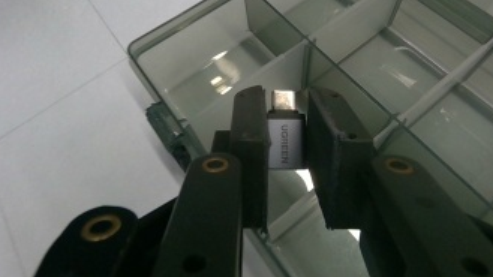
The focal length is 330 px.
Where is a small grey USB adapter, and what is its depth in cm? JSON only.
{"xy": [285, 122], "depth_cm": 9.6}
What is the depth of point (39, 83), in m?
0.19
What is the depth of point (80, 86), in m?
0.19
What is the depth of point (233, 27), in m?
0.18
